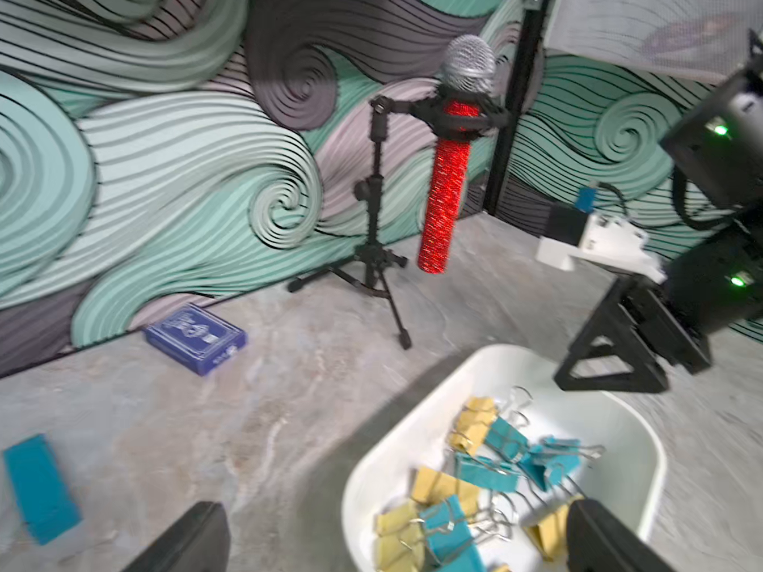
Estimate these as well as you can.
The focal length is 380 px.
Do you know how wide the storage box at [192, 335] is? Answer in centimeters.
6.1 centimeters
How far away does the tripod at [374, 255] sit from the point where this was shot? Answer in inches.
18.9 inches
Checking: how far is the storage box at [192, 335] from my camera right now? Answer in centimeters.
40.9 centimeters
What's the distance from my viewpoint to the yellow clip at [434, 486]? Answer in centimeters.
31.1 centimeters
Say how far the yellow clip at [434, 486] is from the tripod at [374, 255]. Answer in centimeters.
26.6 centimeters
